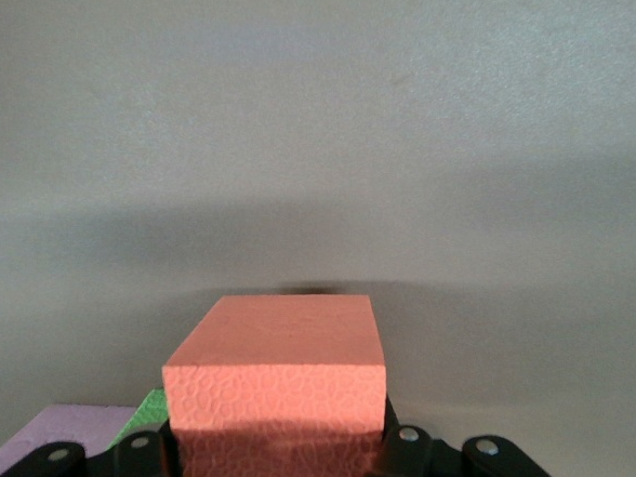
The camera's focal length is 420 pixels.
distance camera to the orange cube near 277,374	11 cm
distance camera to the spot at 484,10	17 cm
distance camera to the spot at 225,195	19 cm
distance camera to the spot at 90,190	20 cm
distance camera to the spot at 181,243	20 cm
